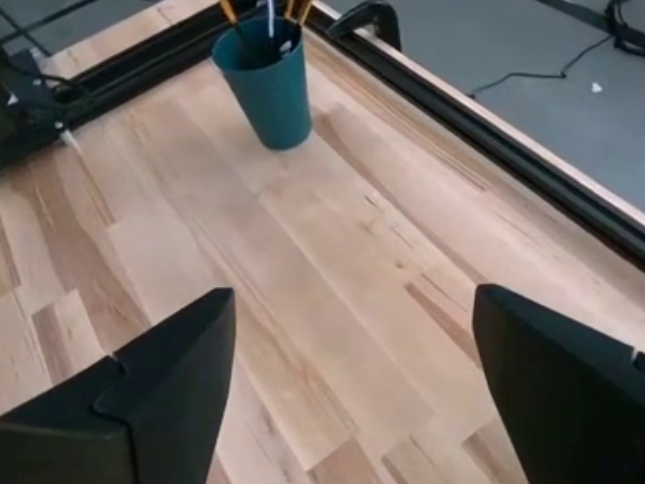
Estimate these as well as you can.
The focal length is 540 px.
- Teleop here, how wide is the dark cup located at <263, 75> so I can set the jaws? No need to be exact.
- 7 centimeters
